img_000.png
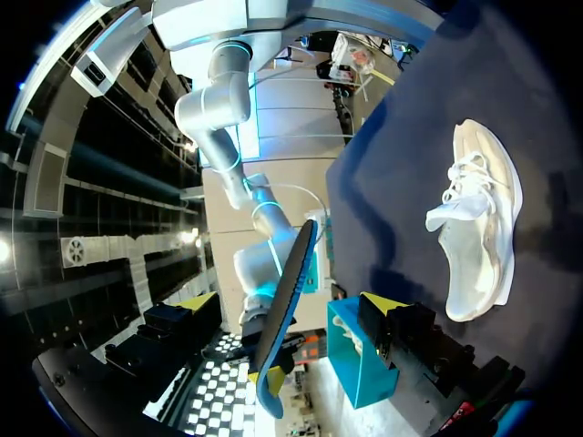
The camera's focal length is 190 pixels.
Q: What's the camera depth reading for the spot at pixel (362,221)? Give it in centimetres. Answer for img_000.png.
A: ~69 cm
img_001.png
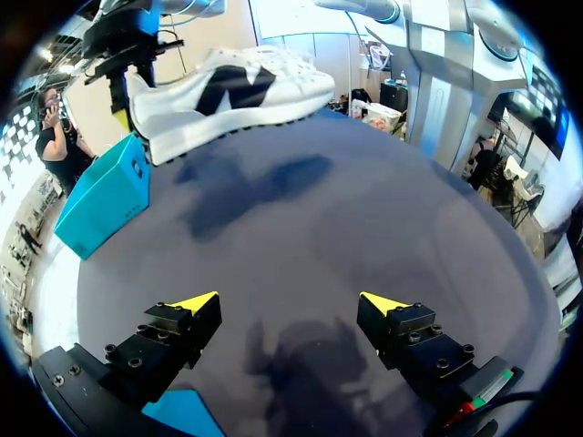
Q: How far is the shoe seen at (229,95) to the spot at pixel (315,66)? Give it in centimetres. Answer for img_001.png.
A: ~261 cm
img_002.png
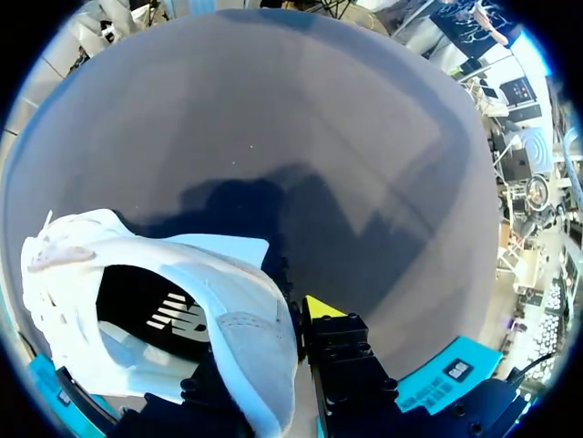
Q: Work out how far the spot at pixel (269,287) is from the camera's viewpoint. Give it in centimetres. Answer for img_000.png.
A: ~42 cm
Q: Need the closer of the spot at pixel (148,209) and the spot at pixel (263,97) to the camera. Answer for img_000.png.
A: the spot at pixel (263,97)
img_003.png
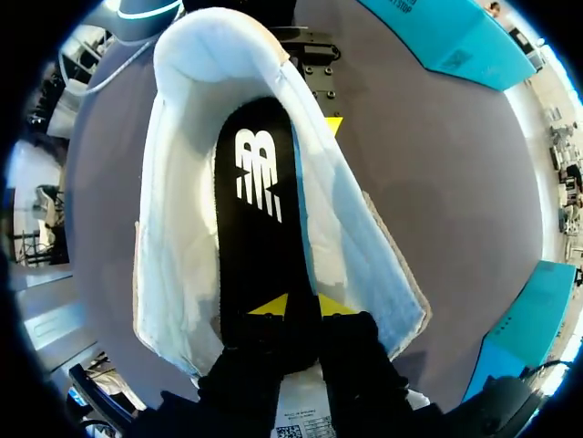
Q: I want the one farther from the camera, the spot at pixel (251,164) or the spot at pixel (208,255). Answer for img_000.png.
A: the spot at pixel (208,255)
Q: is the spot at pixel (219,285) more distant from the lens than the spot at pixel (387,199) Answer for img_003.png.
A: nope
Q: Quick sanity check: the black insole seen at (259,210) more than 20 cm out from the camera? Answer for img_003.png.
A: nope
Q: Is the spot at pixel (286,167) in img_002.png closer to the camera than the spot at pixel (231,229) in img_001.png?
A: yep
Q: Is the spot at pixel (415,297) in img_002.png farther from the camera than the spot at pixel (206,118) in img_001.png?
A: yep
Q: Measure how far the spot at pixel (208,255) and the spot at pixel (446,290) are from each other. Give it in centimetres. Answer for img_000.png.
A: ~727 cm
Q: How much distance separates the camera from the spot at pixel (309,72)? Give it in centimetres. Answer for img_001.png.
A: ~19 cm
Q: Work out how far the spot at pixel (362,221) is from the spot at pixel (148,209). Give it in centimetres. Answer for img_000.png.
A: ~539 cm
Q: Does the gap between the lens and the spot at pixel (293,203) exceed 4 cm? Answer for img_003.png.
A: yep
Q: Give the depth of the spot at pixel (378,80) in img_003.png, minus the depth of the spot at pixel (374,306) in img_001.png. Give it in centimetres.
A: 6 cm
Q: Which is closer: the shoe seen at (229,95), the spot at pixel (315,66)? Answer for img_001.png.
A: the shoe seen at (229,95)
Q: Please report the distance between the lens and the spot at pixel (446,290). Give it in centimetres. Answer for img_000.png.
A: ~28 cm
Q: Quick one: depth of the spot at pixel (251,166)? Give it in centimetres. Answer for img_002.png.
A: ~16 cm
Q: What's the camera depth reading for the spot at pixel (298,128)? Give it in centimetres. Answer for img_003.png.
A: ~7 cm
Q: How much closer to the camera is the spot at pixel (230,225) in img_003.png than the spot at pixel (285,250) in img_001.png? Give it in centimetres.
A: 16 cm
